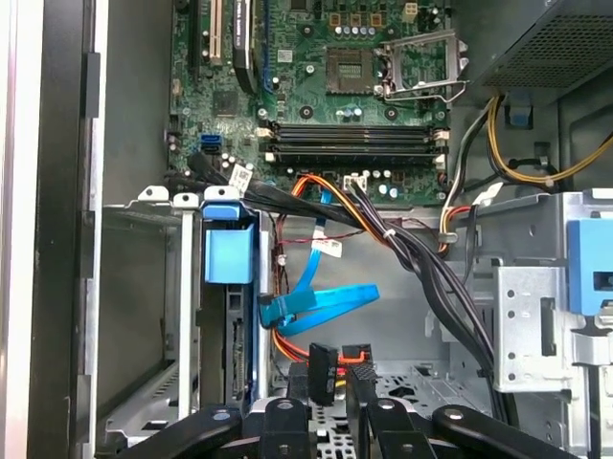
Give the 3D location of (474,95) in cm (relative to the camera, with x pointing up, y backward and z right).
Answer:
(11.9, -32.4, 14.6)

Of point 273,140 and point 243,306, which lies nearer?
point 243,306

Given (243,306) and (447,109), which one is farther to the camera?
(447,109)

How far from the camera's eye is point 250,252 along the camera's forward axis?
0.624 ft

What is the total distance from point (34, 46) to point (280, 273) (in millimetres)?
324

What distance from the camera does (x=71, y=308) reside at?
0.170m

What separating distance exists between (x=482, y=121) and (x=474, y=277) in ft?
0.446

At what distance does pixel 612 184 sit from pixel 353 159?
0.640ft

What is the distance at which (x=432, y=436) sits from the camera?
0.357 feet

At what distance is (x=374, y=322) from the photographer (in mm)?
344

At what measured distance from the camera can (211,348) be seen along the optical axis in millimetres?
191

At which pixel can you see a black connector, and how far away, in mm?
(324,360), 164 mm

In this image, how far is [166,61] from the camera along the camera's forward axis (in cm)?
32.4

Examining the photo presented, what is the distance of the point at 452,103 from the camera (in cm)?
34.5

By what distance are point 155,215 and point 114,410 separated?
0.376ft

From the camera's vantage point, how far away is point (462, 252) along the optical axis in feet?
0.976

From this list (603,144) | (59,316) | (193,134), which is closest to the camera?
(59,316)

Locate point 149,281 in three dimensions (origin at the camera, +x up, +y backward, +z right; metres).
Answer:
(-0.038, -0.300, -0.122)
